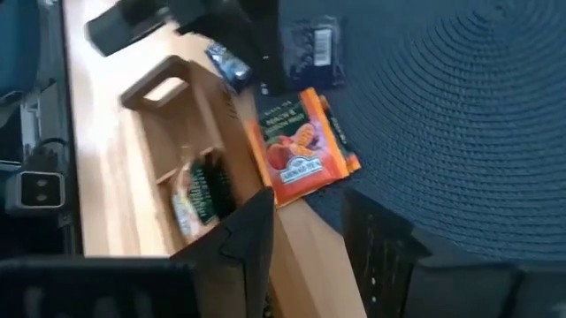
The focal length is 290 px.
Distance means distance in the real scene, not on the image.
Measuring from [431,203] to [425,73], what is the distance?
0.302 feet

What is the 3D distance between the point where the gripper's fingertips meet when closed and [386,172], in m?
0.117

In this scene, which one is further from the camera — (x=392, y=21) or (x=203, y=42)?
(x=203, y=42)

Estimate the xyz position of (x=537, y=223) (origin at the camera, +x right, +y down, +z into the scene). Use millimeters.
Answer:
(149, 38, 166)

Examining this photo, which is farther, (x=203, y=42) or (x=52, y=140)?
(x=52, y=140)

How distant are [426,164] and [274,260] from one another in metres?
0.125

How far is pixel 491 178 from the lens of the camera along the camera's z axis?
0.179 m

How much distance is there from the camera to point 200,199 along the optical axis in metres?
0.194

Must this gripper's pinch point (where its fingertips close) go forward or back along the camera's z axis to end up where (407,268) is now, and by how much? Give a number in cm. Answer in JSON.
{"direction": "back", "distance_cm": 4.8}

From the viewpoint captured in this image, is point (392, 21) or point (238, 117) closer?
point (392, 21)

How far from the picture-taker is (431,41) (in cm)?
20.7

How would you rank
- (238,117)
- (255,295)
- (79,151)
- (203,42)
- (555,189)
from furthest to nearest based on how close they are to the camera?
1. (79,151)
2. (203,42)
3. (238,117)
4. (555,189)
5. (255,295)

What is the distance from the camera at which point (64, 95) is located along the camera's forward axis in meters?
0.400

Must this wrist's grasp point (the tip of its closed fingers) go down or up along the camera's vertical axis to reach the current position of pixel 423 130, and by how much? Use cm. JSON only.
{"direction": "up", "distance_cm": 3.8}

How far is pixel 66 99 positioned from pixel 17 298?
0.462 meters

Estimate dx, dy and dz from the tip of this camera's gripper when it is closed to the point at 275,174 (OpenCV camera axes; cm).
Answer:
(-1.6, -0.6, 12.0)

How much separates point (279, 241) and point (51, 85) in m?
0.425

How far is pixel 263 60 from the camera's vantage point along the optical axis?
19.1 cm

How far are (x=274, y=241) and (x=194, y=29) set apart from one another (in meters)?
0.155

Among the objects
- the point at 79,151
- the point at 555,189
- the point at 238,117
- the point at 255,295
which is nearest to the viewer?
the point at 255,295

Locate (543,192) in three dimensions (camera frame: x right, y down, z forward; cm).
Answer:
(15.4, 2.0, 16.7)

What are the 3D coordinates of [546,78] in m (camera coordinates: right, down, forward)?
(0.162, -0.049, 0.175)

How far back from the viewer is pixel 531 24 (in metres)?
0.182

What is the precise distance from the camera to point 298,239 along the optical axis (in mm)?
228

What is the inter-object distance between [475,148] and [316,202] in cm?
11.4

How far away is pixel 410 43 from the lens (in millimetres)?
212

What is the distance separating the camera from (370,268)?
0.262 feet
